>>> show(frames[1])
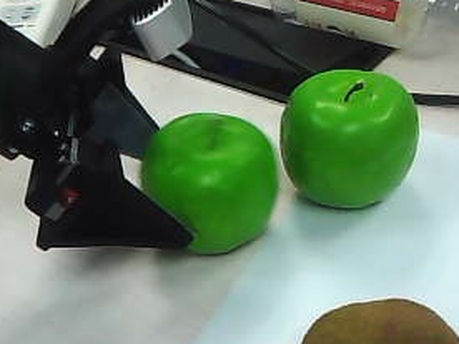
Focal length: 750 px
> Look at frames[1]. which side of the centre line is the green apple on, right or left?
right
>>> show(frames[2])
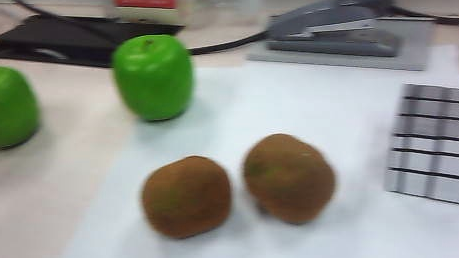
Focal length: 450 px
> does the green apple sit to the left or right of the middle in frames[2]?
left
